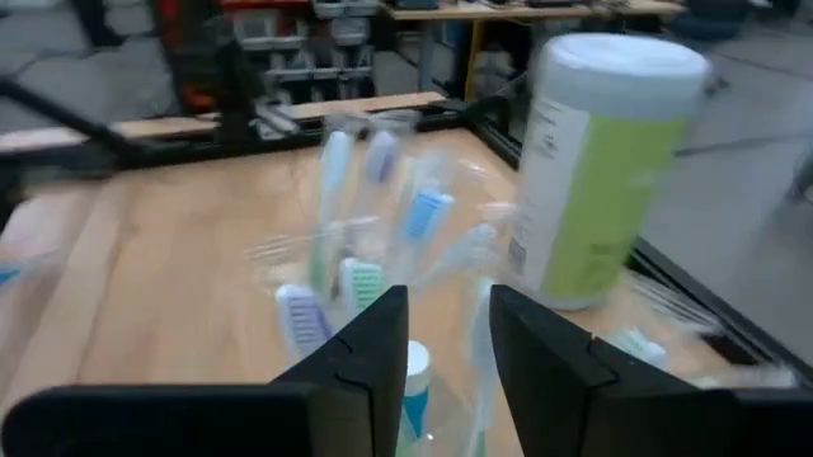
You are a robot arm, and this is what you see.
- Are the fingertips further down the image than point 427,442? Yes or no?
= no
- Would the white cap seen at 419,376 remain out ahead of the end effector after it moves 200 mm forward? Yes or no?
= no
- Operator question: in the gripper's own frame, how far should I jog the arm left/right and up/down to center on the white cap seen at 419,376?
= 5 mm to the left, 88 mm down
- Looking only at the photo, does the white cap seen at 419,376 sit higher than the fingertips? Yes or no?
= no
